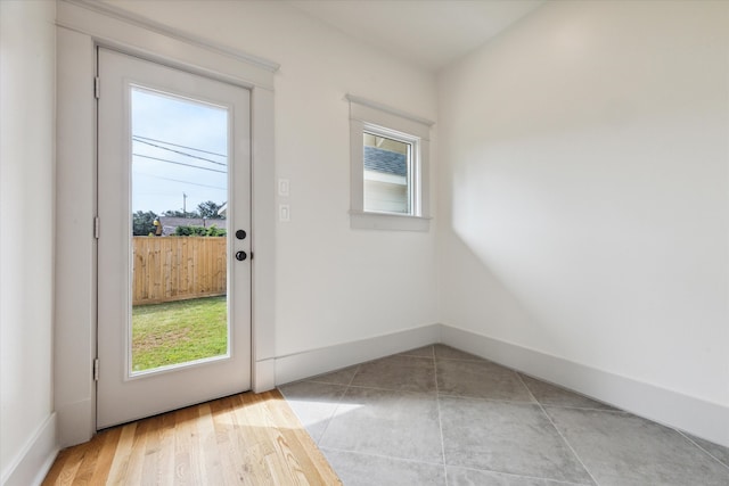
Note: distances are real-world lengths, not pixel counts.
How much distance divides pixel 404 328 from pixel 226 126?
217 cm

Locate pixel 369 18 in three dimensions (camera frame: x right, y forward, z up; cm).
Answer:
(4, 227, 171)

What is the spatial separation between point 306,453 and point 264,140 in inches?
72.2

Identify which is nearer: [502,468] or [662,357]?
[502,468]

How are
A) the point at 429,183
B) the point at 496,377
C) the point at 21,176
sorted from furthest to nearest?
the point at 429,183, the point at 496,377, the point at 21,176

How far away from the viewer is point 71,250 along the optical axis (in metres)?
1.46

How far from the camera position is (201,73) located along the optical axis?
6.02 feet

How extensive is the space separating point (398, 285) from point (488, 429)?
52.8 inches

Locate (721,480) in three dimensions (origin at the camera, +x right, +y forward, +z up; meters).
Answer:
(1.48, 1.23, -0.99)

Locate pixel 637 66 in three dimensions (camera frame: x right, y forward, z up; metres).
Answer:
(1.59, 1.73, 1.03)

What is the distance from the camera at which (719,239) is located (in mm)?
1478

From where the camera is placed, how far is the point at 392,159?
9.21 feet

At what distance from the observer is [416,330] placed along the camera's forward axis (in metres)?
2.81

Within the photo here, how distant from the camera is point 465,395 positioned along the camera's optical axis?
1940 millimetres

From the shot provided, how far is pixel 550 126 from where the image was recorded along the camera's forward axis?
2.14m

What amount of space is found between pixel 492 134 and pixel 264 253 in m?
2.08

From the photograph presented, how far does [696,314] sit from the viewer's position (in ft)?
5.07

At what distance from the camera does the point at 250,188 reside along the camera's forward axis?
1.99 metres

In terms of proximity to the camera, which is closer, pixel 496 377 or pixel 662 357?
pixel 662 357

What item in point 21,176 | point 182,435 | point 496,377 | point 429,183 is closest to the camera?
point 21,176

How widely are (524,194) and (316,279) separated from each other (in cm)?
174

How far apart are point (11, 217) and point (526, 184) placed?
2.84 metres

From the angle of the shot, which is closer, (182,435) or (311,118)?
(182,435)
